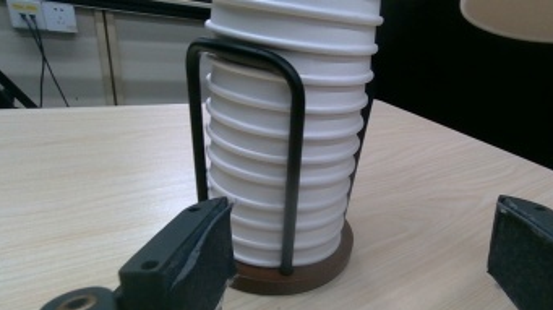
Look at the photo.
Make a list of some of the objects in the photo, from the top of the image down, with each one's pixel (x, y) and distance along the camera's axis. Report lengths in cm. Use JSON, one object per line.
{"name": "white paper cup stack", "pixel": [330, 44], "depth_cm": 15.1}
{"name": "black metal cup holder", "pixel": [245, 54], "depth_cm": 14.7}

